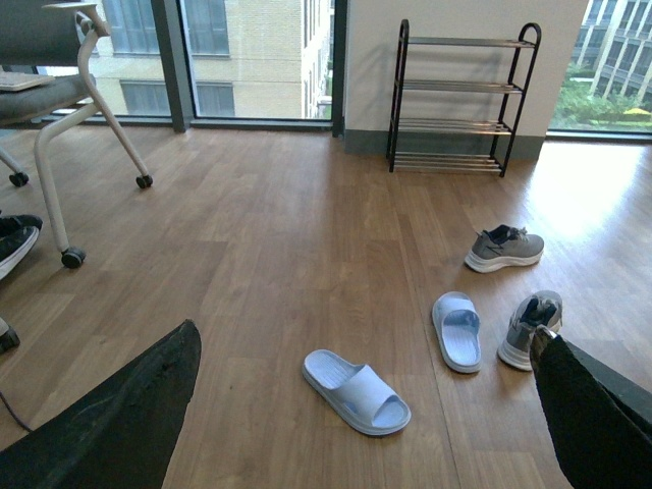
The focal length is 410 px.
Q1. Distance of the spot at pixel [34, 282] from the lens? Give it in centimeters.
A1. About 98.4 cm.

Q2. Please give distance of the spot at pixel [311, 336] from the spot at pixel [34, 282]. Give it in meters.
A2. About 0.708 m.

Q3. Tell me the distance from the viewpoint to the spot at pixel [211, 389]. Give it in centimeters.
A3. About 71.5 cm.

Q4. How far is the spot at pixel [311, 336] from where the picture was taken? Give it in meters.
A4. About 0.823 m.

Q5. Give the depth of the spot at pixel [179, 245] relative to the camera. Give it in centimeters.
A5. About 112.2 cm.

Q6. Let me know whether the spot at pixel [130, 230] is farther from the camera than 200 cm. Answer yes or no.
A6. No.

